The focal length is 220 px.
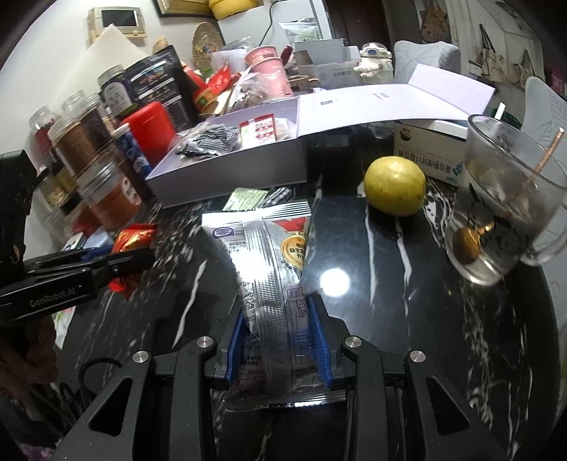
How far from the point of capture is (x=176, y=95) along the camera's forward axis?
0.362 meters

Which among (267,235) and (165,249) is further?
(165,249)

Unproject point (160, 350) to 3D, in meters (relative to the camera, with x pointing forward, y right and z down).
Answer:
(0.155, -0.105, 0.095)

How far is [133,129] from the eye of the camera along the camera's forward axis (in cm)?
28.5

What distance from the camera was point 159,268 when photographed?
0.221m

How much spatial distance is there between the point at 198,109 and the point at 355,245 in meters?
0.460

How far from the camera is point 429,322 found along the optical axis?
0.120m

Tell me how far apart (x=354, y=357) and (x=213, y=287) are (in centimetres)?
14.8

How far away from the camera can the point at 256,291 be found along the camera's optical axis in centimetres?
8.6

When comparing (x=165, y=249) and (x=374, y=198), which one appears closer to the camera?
(x=374, y=198)

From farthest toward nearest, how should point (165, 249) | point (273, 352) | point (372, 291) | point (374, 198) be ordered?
point (165, 249) → point (374, 198) → point (372, 291) → point (273, 352)

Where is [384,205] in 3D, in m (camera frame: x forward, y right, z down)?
(0.170, 0.091, -0.031)

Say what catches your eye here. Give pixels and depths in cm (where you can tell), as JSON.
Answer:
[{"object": "silver snack bag", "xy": [268, 255], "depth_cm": 9.2}, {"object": "blue-and-white carton", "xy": [428, 148], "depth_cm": 18.9}, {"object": "spoon", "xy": [467, 245]}, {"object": "yellow lemon", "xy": [394, 185], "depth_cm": 15.5}]

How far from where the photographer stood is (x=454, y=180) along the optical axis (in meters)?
0.187

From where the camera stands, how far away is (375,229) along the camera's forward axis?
0.186 meters

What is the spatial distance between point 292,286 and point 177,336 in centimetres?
13.4

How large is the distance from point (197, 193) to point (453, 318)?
315mm

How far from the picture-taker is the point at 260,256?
0.300 feet
